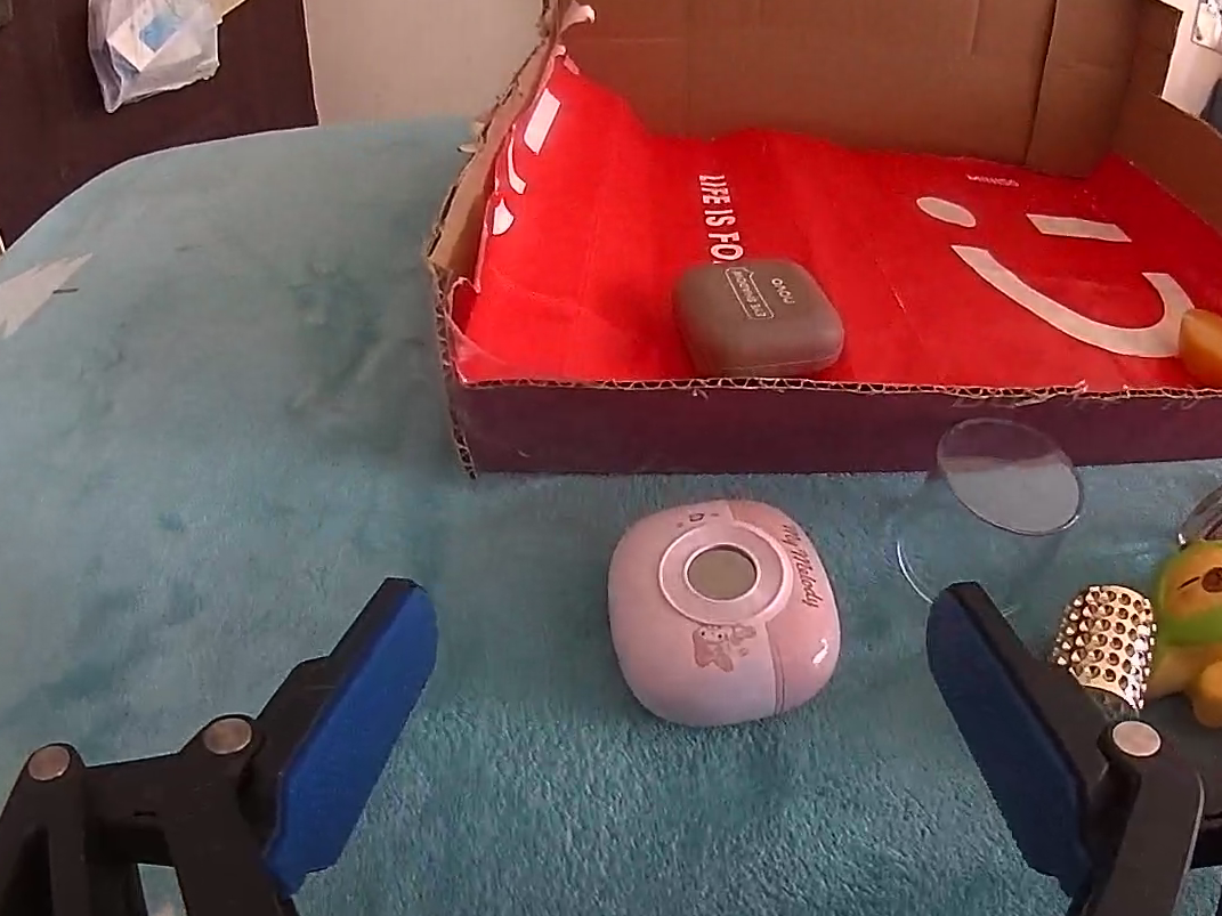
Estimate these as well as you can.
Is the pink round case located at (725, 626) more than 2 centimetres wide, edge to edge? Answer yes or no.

yes

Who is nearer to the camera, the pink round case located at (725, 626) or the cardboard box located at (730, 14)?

the pink round case

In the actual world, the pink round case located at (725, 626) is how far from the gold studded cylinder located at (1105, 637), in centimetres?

8.3 centimetres

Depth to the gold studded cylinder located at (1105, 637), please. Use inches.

4.9 inches

